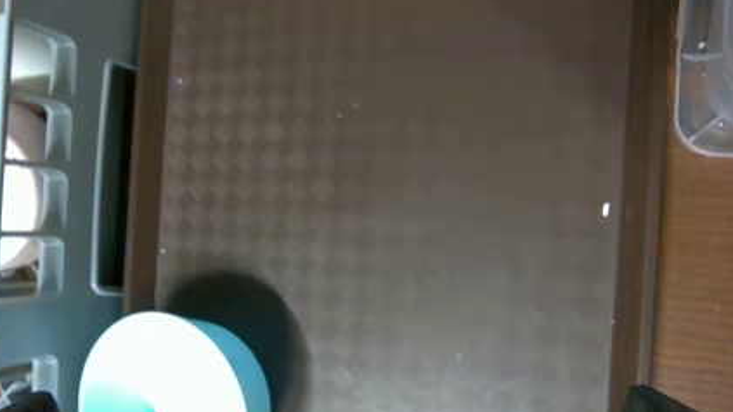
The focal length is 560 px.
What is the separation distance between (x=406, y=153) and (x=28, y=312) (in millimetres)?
229

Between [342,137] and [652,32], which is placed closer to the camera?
[652,32]

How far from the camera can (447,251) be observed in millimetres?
297

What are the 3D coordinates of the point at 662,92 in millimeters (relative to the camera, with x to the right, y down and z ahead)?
(135, -52, 268)

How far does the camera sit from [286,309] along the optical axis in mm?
328

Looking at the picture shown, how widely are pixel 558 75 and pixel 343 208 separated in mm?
130

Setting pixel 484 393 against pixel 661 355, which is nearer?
pixel 661 355

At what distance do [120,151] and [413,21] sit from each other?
201mm

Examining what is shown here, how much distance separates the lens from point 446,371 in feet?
0.96

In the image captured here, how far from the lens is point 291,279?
0.33 metres

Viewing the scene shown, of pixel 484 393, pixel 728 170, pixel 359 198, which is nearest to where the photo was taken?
pixel 728 170

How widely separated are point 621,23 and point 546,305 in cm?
13.8

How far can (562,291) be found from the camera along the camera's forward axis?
27.7cm

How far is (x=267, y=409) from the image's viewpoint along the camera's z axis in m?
0.32

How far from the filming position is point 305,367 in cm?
32.1

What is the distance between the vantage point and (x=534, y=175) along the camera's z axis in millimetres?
285

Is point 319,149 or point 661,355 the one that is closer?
point 661,355

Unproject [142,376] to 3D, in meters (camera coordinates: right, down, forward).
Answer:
(-0.144, 0.110, 0.347)

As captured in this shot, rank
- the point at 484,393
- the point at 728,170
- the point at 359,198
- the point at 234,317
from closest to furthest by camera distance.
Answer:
the point at 728,170 < the point at 484,393 < the point at 359,198 < the point at 234,317

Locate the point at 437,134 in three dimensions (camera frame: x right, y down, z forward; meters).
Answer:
(0.037, -0.038, 0.304)

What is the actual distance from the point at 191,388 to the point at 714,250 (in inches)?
11.67

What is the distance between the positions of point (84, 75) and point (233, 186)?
0.366 feet

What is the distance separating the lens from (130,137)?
363 millimetres
